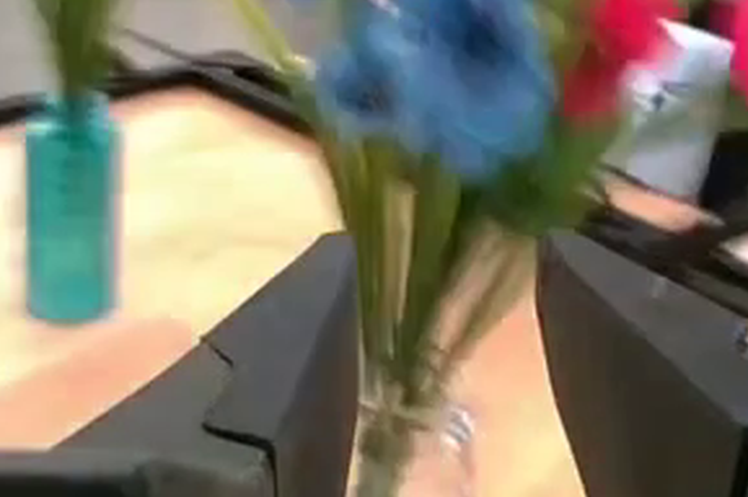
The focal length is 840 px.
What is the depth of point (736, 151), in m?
1.159
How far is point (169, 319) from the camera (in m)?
0.519
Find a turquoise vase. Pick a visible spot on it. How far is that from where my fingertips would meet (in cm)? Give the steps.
Where the fingertips would meet: pixel (442, 277), depth: about 11.0 cm
Turquoise vase: pixel (73, 138), depth: about 46.4 cm
Forward = object depth - fingertip depth = 46.4 - 11.0 = 35.4 cm
Right of the fingertips: about -17.1 cm
Down from the fingertips: about -1.5 cm
Straight-line distance = sqrt(forward^2 + right^2 + down^2) = sqrt(35.4^2 + (-17.1)^2 + (-1.5)^2) = 39.3 cm
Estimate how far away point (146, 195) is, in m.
0.666
